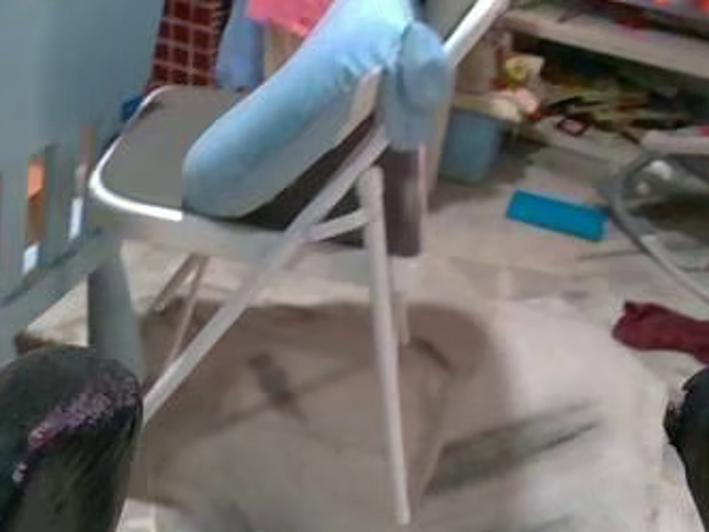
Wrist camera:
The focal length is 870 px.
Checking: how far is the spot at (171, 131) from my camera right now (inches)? Depth: 43.0 inches.
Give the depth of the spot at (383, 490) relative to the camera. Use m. Its depth is about 1.174 metres.
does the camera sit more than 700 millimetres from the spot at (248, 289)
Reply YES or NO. YES
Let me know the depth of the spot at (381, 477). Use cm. Its depth is about 119.4 centimetres.
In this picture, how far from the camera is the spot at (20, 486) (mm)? The camera is 66 millimetres from the spot at (20, 486).
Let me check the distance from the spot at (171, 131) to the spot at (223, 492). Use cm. I'd say 47.1 centimetres.
